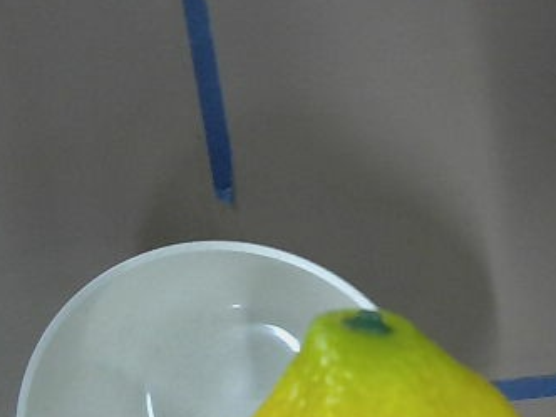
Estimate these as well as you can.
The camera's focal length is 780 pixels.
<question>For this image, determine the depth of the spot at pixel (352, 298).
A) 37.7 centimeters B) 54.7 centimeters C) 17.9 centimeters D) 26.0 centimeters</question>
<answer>D</answer>
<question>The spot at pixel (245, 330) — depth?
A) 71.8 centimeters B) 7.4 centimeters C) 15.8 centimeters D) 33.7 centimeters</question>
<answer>D</answer>
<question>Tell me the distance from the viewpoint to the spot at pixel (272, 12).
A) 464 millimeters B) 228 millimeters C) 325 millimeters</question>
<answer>C</answer>
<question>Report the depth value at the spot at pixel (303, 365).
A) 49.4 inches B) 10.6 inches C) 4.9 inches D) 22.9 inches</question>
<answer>C</answer>
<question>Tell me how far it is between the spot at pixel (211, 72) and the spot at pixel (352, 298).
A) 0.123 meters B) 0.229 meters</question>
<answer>A</answer>
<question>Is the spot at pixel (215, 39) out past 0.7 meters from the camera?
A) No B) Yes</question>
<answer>A</answer>
